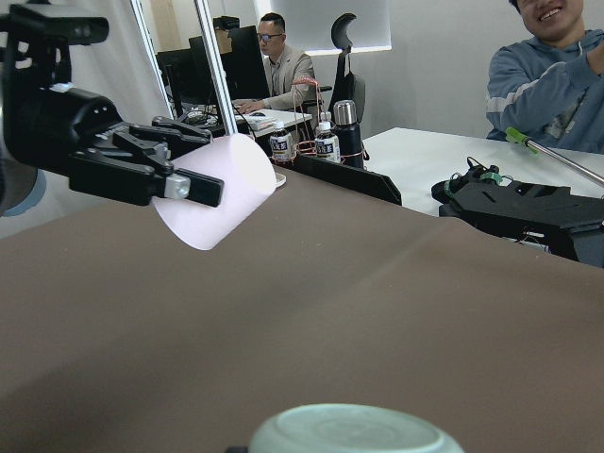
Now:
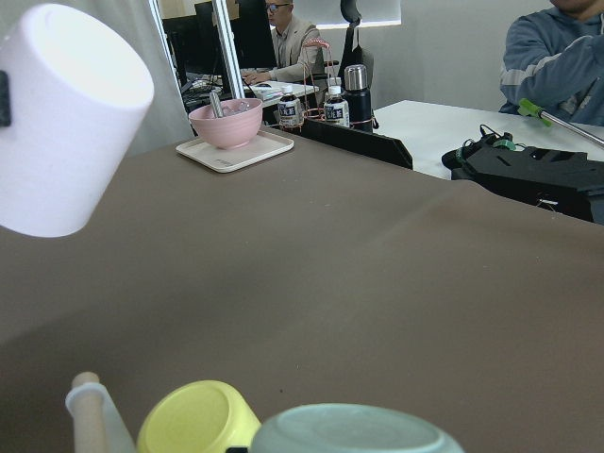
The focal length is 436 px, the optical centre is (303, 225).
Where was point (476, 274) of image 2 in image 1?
[462, 318]
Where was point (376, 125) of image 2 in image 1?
[366, 157]
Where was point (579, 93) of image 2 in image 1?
[562, 117]
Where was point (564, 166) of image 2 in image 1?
[548, 202]
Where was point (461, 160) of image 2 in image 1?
[450, 194]
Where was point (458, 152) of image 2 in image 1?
[446, 185]
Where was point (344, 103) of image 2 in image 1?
[335, 138]
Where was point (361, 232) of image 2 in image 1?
[351, 274]
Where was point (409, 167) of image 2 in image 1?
[397, 203]
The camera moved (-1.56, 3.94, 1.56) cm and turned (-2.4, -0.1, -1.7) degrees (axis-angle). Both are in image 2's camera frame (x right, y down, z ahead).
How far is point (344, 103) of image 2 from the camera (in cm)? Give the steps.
In image 1: (335, 138)
Lens distortion: small
Without the rotation = (335, 138) rotated by (2.4, 0.1, 1.7) degrees = (339, 120)
Shift in y = 120 − 103 = 17 px
Pixels from centre = 120 − 225 = -105 px
Depth = (focal length × move down − pixels from centre × move ahead) ÷ shift = (436 × 3.94 − (-105) × 1.56) ÷ 17 = (1717.84 − (-163.8)) ÷ 17 = 1881.64 ÷ 17 = 110.7 cm
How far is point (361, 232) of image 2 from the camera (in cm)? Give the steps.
In image 1: (351, 274)
Lens distortion: small
Without the rotation = (351, 274) rotated by (2.4, 0.1, 1.7) degrees = (350, 257)
Shift in y = 257 − 232 = 25 px
Pixels from centre = 257 − 225 = 32 px
Depth = (focal length × move down − pixels from centre × move ahead) ÷ shift = (436 × 3.94 − 32 × 1.56) ÷ 25 = (1717.84 − 49.92) ÷ 25 = 1667.92 ÷ 25 = 66.7 cm
